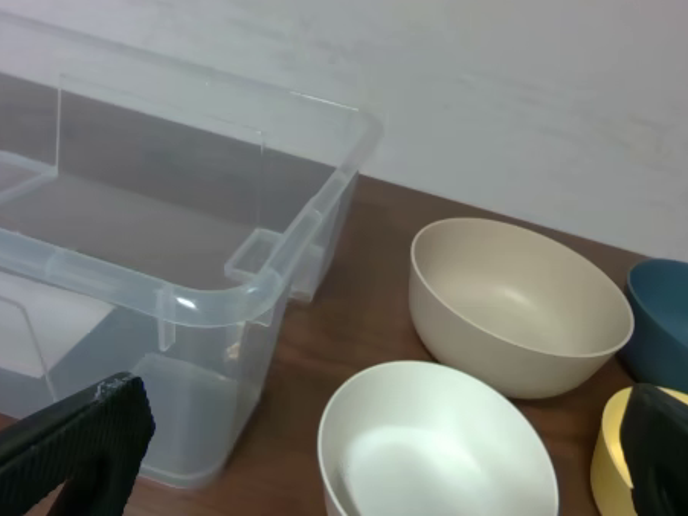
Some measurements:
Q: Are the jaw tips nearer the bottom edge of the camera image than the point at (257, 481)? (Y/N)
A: N.
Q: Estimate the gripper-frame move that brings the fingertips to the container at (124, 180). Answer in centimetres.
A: 24.0 to the left, 7.0 down, 36.8 forward
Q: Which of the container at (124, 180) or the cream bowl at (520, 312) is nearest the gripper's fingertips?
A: cream bowl
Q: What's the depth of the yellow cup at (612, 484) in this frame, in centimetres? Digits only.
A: 26.5
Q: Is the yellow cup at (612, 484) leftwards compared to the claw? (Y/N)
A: N.
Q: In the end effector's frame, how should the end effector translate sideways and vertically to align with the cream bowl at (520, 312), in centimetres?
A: 12.1 to the right, 16.3 down
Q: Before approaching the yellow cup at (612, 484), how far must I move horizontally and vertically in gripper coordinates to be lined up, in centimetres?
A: 12.6 to the right, 15.9 down
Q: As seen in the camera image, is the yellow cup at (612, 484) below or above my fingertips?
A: Below.
